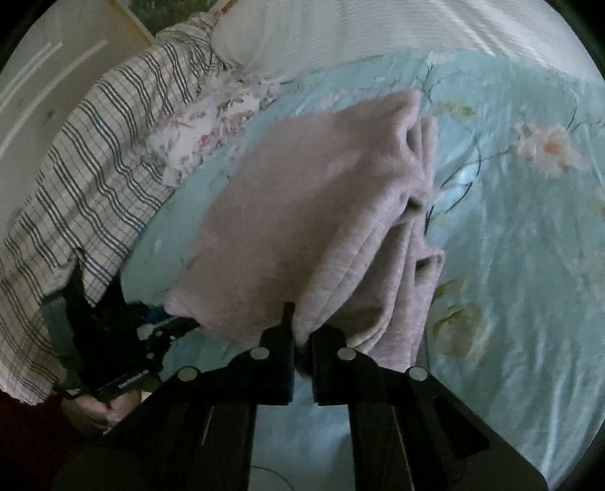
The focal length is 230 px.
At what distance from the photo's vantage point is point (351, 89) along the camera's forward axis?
0.352 m

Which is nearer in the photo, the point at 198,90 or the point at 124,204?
the point at 124,204

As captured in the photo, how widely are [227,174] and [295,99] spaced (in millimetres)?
237

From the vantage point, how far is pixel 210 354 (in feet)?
0.615

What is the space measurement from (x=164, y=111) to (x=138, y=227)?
1.253 feet

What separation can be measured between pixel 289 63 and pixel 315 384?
2.312 feet

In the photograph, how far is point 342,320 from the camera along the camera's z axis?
0.114 metres

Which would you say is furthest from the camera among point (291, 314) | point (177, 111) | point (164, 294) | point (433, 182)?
point (177, 111)

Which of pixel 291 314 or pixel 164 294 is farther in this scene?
pixel 164 294

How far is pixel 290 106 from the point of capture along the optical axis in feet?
1.480

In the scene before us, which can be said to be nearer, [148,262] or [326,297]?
[326,297]

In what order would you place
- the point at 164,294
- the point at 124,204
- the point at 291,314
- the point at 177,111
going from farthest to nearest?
the point at 177,111 > the point at 124,204 > the point at 164,294 > the point at 291,314

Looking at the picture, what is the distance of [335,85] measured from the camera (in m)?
0.389

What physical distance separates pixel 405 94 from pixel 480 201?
0.142 m

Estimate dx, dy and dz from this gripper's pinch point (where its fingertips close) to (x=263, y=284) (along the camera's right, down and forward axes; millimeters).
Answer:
(-27, -13, 26)

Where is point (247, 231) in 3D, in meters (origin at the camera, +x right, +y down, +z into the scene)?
(-0.044, -0.015, 0.188)

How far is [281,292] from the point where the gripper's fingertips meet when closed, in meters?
0.024

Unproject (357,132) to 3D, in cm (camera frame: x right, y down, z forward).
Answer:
(5.4, -11.3, 19.7)

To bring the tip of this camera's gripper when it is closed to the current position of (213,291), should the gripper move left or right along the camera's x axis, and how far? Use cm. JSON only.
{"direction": "left", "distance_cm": 7.1}

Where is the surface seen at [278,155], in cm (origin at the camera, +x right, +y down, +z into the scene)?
(-2.4, -10.1, 23.3)

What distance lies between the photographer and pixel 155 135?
0.524 metres

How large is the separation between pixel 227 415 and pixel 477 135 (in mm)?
311

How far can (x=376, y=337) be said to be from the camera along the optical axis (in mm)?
106

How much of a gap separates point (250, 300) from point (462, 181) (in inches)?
8.10

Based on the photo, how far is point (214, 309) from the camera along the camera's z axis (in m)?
0.164

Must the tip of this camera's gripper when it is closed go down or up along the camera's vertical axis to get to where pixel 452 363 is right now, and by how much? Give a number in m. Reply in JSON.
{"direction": "down", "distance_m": 0.026}

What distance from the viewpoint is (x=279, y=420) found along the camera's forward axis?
129mm
